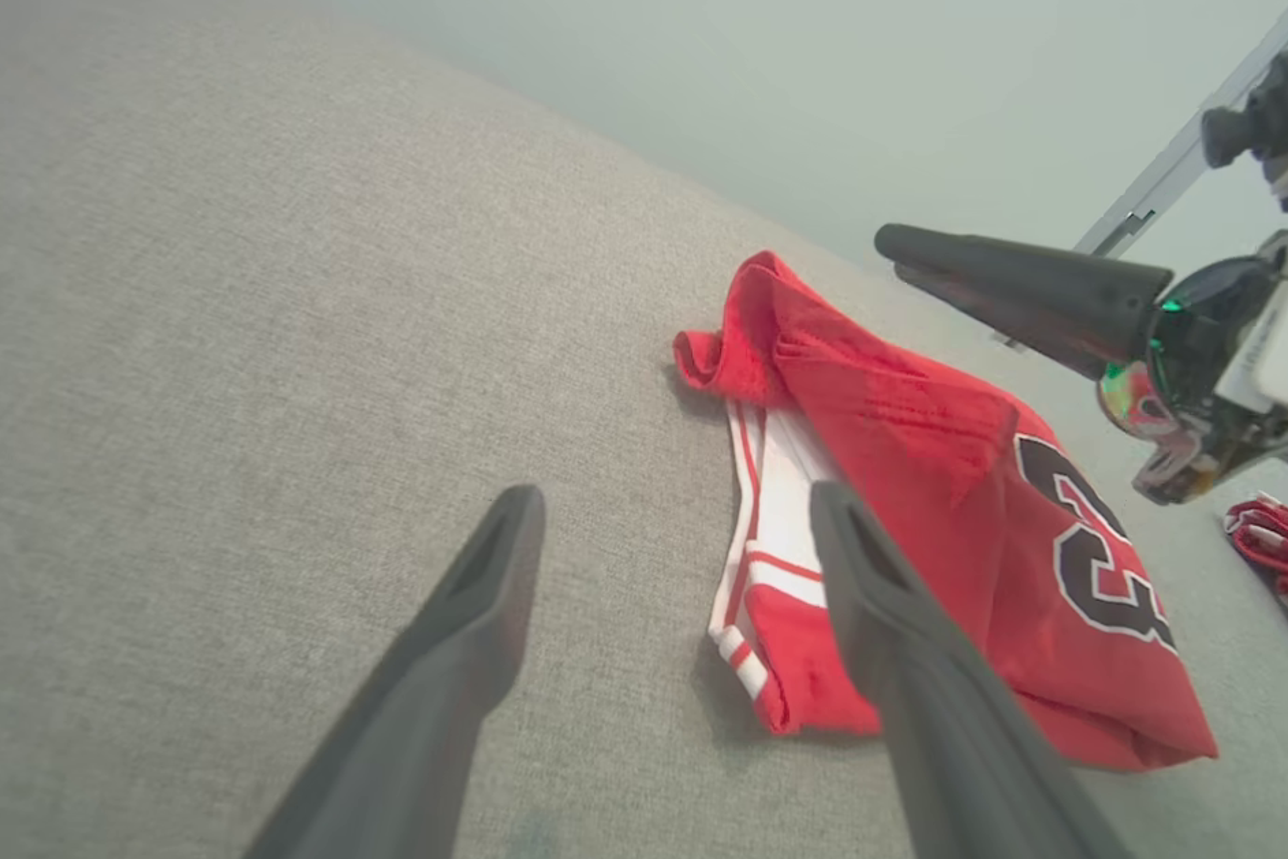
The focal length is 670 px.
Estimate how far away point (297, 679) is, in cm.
14.7
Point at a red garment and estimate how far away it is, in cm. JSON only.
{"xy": [995, 515], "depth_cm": 24.5}
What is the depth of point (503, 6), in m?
0.678
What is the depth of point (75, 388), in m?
0.157
